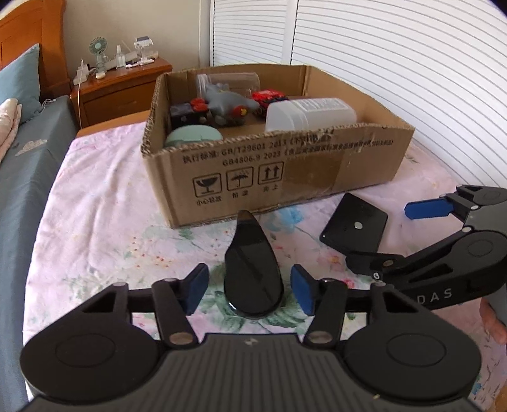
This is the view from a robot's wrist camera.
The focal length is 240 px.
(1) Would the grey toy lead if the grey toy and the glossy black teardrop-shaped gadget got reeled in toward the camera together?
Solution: no
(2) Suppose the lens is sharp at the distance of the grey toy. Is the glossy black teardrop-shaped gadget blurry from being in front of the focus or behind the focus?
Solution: in front of the focus
